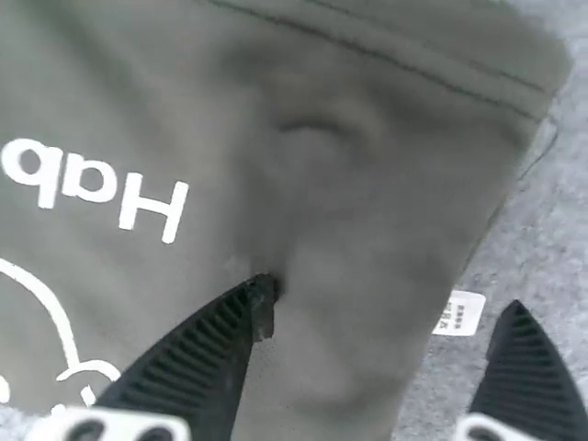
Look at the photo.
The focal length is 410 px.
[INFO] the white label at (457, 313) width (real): 1.3 cm.
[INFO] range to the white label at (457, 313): 14.9 cm.
